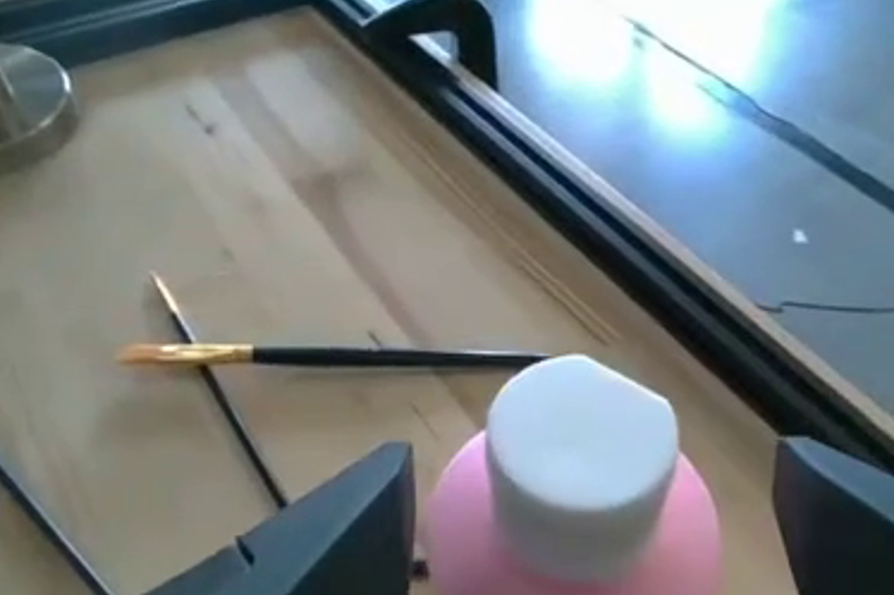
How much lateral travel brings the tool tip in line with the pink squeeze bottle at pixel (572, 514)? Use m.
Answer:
0.006 to the left
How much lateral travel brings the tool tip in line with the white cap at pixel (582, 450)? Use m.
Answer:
0.004 to the left
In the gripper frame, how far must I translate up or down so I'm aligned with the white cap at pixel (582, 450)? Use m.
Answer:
0.004 up
